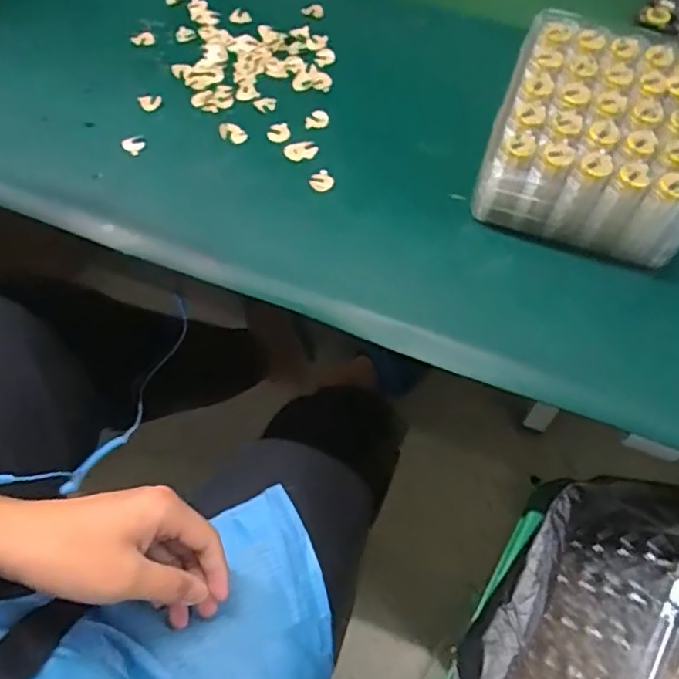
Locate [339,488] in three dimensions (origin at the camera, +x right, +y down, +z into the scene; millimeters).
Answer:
(0, 139, 570)

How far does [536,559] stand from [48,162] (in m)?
0.491

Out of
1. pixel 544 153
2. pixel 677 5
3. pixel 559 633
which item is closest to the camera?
pixel 544 153

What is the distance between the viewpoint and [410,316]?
0.429m

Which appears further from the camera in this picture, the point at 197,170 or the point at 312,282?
the point at 197,170

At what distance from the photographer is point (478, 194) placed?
0.451 meters

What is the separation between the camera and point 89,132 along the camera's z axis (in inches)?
20.43

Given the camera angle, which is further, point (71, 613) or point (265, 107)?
point (265, 107)

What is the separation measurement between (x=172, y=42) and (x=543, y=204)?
1.256ft

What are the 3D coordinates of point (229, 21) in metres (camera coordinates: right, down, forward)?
(-0.105, -0.304, 0.579)

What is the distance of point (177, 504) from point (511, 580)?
236 millimetres

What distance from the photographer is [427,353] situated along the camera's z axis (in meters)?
0.418

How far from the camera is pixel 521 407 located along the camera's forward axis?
112.2cm

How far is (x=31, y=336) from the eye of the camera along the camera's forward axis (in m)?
0.593

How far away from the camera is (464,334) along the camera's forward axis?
1.404ft

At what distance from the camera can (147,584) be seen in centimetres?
37.8

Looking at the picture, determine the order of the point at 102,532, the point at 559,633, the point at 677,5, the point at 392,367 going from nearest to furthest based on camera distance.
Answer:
the point at 102,532 → the point at 559,633 → the point at 677,5 → the point at 392,367

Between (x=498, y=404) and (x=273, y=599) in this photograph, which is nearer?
(x=273, y=599)

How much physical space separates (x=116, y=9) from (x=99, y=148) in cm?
18.6

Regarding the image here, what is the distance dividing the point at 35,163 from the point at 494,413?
860 mm

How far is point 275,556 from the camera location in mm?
501

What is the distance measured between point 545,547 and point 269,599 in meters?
0.214

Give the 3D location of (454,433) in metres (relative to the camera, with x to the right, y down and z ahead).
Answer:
(0.209, 0.171, 1.119)
